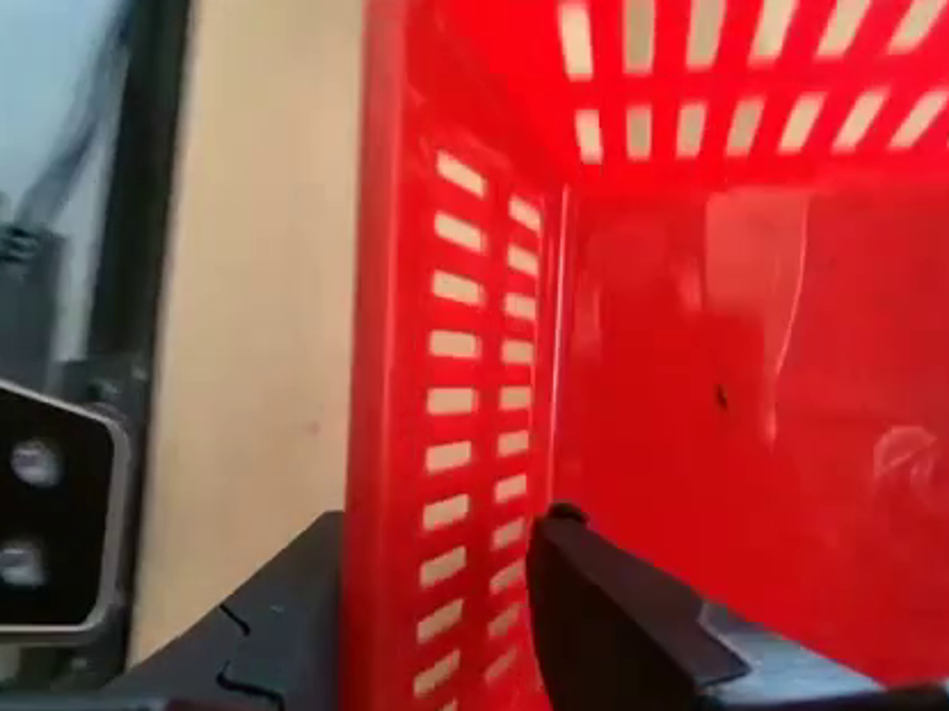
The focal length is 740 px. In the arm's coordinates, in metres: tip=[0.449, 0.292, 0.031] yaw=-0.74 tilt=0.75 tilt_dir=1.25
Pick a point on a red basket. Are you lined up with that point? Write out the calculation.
Red basket: pixel (723, 275)
Spot straight below the gripper: (446, 540)
Gap right in the image ≈ 0.045 m
Gap up in the image ≈ 0.050 m
Image right, in the arm's axes = (cos(yaw), sin(yaw)) = (cos(-0.74), sin(-0.74)) = (0.738, -0.674)
Image up, in the arm's axes = (-sin(yaw), cos(yaw)) = (0.674, 0.738)
Move = gap right × image right + gap up × image up = 0.045 × (0.738, -0.674) + 0.050 × (0.674, 0.738) = (0.067, 0.007) m
Target = tip + move = (0.449, 0.292) + (0.067, 0.007) = (0.516, 0.299) m
Length of the move = √(0.067² + 0.007²) = 0.067 m
Lined up (within 0.02 m)? 0.067 ≥ 0.02, so no
